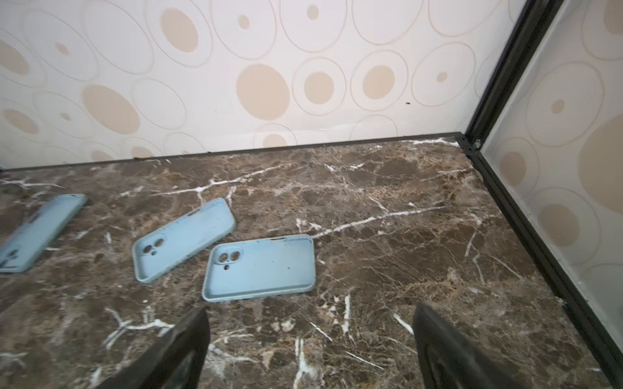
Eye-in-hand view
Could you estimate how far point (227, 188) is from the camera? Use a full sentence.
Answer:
The distance from the camera to point (227, 188) comes out to 412 mm.
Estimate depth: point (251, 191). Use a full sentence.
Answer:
Seen from the camera, point (251, 191) lies at a depth of 400 mm.
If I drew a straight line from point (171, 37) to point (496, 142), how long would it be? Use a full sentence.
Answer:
In the real scene, point (171, 37) and point (496, 142) are separated by 616 mm, point to point.
